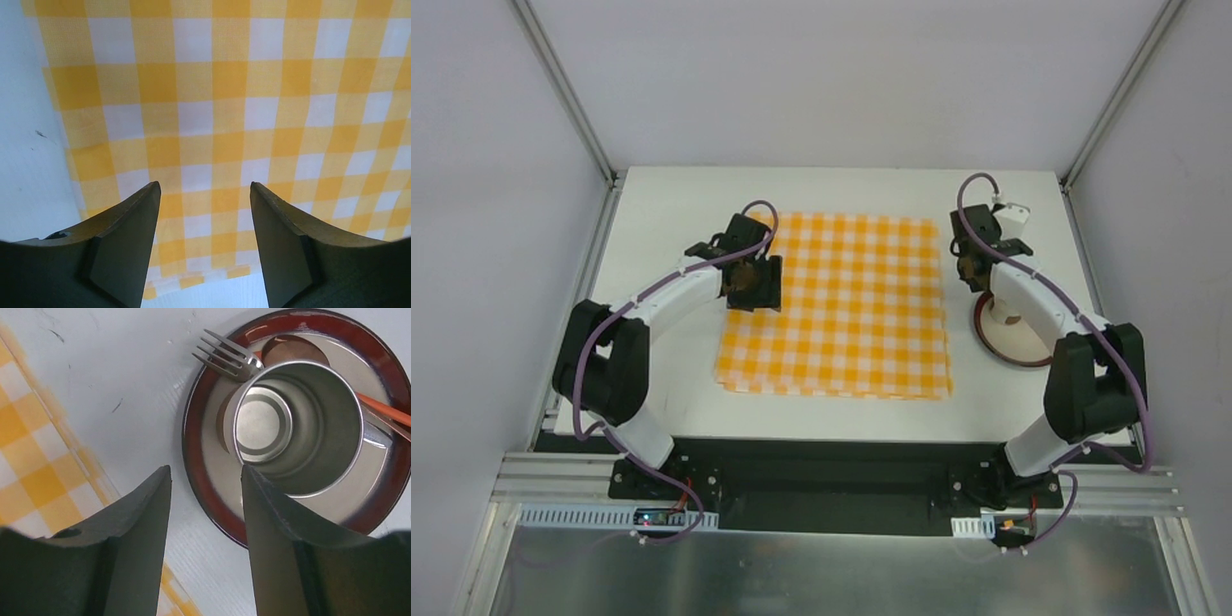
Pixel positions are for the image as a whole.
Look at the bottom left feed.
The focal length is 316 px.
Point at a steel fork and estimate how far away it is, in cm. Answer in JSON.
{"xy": [227, 358], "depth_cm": 24.0}
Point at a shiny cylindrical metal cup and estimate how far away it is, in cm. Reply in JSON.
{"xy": [336, 456], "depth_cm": 19.5}
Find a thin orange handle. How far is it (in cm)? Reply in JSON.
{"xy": [401, 417], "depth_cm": 25.6}
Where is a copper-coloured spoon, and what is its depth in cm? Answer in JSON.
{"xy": [292, 350], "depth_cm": 25.3}
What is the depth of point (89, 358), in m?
0.244
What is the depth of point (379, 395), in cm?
27.0
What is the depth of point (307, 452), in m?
0.229
